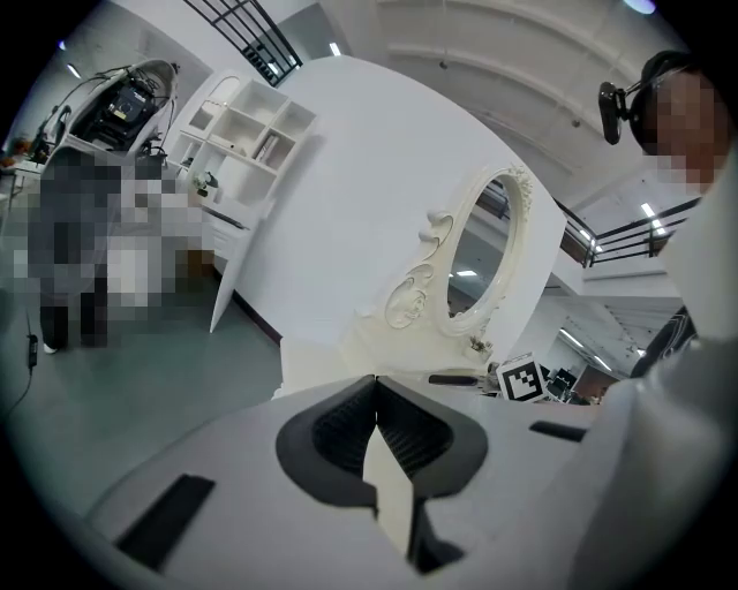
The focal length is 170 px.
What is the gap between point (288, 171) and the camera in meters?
1.353

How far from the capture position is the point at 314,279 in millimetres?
1350

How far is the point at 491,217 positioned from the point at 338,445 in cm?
355.7

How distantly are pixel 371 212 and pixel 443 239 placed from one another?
0.974m

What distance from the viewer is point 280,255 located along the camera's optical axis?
4.595 feet

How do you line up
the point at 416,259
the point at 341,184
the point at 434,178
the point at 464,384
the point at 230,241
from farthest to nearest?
1. the point at 341,184
2. the point at 434,178
3. the point at 230,241
4. the point at 416,259
5. the point at 464,384

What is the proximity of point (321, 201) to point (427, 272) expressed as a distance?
1260mm

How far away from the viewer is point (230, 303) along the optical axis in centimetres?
148.0

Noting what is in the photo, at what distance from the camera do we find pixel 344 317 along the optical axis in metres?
1.318

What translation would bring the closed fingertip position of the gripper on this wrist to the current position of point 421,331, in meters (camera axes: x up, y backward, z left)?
(-0.062, -0.388, -0.144)

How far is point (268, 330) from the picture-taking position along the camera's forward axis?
1.439 m

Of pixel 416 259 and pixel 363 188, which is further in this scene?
pixel 363 188

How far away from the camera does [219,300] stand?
40.44 inches

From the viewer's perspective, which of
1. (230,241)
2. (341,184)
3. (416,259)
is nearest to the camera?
(416,259)

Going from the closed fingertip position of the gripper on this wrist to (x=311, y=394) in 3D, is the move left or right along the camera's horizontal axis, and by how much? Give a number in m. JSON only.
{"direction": "left", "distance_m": 0.037}

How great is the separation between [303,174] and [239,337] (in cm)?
151.0

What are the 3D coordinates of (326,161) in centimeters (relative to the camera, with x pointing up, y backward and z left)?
(113.8, -127.9, 37.8)

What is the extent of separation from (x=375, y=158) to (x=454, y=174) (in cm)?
63.5

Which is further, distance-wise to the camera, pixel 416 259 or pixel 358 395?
pixel 416 259

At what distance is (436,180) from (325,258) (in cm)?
103.5

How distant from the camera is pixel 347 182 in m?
1.254

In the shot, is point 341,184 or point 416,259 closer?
point 416,259

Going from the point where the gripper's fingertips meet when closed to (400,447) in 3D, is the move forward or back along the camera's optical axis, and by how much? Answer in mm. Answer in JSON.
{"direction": "back", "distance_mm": 33}

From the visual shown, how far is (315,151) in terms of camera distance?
1296 millimetres

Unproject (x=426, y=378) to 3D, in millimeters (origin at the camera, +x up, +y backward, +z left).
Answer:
(-187, -344, -120)

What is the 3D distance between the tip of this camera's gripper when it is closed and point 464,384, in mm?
258

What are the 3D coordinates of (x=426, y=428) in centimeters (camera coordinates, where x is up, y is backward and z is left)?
(-5.9, -6.2, -2.4)
